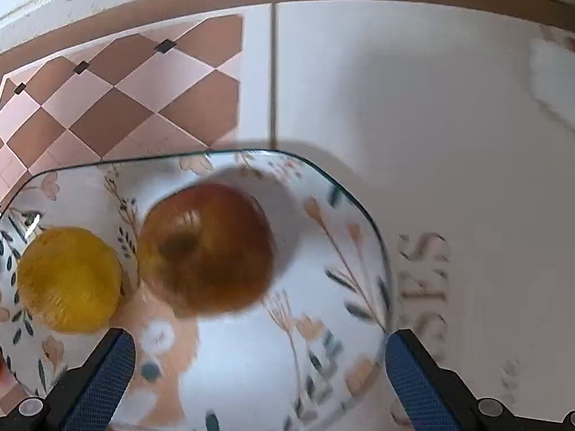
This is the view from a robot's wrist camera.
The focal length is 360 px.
Operator: Would nudging the yellow citrus seen at x=70, y=278 leftward in the camera's view give it more room from the apple seen at x=207, y=245?
(A) no (B) yes
Robot: (B)
Operator: To make space for a caption beside the yellow citrus seen at x=70, y=278, away from the apple seen at x=207, y=245, should the image be padded on the right or left edge?
(A) left (B) right
Robot: (A)
